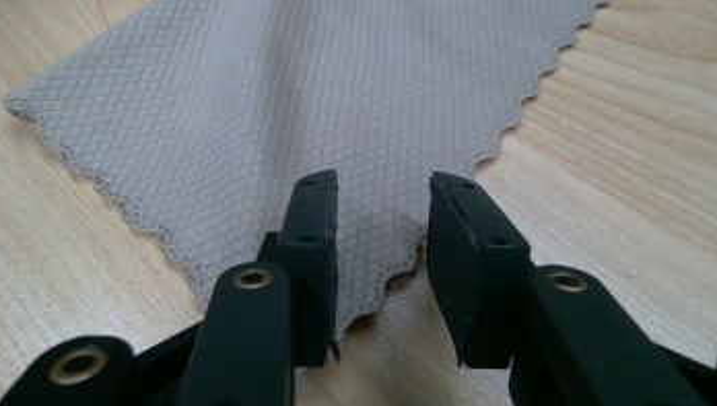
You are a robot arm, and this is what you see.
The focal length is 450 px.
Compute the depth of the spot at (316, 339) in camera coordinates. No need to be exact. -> 7 centimeters
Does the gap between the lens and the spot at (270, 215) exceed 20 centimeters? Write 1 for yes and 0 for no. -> 0
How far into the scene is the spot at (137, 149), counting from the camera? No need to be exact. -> 12 centimeters
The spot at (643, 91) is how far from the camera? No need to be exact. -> 14 centimeters
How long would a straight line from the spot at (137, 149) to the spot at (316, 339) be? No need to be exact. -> 8 centimeters
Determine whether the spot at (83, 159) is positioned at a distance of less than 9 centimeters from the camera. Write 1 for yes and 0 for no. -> 0
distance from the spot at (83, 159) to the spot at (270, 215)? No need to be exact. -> 6 centimeters
